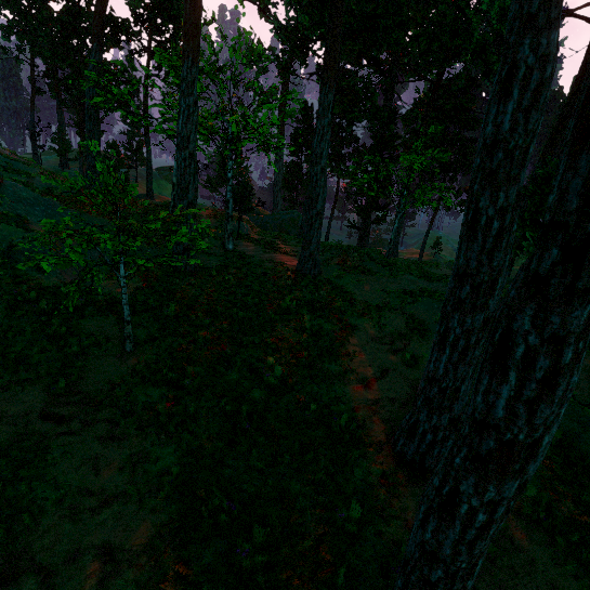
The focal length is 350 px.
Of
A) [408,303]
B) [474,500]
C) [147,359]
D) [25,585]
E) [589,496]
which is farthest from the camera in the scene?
[408,303]

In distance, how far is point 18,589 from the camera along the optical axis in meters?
4.79

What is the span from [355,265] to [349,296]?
4.67 m

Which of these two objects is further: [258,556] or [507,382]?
[258,556]

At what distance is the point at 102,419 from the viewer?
7.81 metres

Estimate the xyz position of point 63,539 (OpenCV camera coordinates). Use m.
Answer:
(-3.45, 3.64, 5.41)

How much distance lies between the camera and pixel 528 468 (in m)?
2.47

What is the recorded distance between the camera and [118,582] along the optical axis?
16.4ft

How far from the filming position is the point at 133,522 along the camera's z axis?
5.80 meters

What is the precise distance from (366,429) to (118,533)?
17.0 ft

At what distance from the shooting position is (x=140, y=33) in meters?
29.5

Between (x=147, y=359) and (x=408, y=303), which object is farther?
(x=408, y=303)

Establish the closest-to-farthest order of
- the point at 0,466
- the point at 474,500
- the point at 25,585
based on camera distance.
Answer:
1. the point at 474,500
2. the point at 25,585
3. the point at 0,466

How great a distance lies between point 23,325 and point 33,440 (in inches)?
156

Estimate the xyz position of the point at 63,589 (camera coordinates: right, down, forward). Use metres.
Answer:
(-3.08, 3.91, 4.86)

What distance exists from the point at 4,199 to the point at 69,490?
1427 centimetres

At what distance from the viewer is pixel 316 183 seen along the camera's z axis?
55.5 feet

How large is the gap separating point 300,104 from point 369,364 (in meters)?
14.4

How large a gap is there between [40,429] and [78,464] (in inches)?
56.4

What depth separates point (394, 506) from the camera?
647cm

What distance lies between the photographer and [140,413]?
26.6 feet

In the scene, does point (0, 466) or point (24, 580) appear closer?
point (24, 580)

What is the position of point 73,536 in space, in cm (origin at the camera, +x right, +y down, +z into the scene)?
(-335, 364, 548)
